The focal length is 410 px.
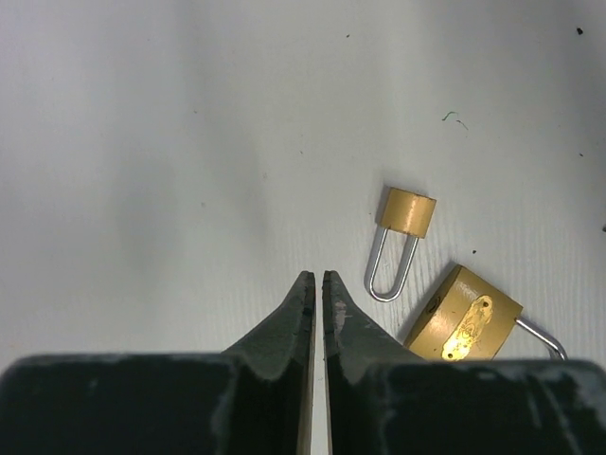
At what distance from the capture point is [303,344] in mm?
87

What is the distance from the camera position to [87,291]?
0.881 ft

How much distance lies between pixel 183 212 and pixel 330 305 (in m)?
0.179

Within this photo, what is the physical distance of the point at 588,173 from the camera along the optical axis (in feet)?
0.858

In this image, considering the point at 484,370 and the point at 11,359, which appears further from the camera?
the point at 11,359

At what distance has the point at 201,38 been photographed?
257 mm

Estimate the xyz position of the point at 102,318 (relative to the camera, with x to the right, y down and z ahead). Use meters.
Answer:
(-0.129, 0.059, 0.270)

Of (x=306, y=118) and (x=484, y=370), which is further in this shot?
(x=306, y=118)

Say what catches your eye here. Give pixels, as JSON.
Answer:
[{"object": "thin green thread", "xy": [454, 118]}]

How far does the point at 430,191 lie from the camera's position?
10.35 inches

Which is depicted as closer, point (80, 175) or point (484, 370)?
point (484, 370)

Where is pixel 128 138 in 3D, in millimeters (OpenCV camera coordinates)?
(-109, -55, 261)

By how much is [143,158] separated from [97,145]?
3.0 centimetres

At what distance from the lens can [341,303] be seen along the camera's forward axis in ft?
0.365

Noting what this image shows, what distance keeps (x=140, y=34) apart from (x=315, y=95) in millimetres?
114

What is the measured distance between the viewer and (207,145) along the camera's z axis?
0.262m

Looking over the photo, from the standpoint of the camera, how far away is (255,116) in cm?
26.0

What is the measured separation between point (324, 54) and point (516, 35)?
0.125 m
